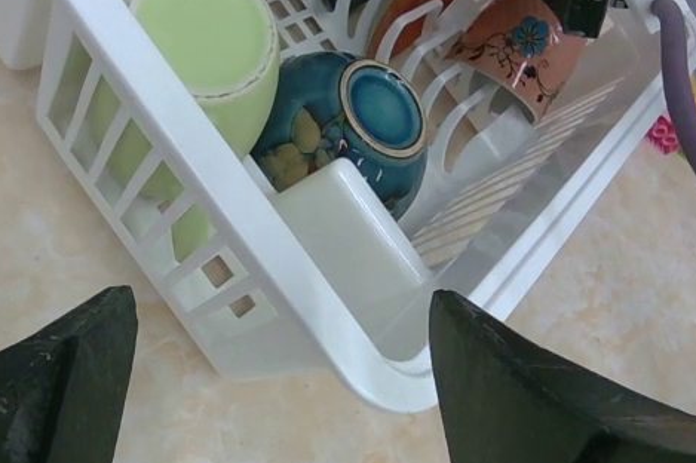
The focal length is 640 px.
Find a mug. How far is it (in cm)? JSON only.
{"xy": [514, 45], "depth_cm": 42.1}
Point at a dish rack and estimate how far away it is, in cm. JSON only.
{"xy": [532, 201], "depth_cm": 30.3}
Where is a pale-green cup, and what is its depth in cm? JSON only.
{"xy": [199, 8], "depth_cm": 23.4}
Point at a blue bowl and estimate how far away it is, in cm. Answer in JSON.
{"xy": [348, 113], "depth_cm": 33.6}
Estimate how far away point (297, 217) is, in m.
0.296
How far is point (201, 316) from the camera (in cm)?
30.0
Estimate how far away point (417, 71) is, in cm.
44.4
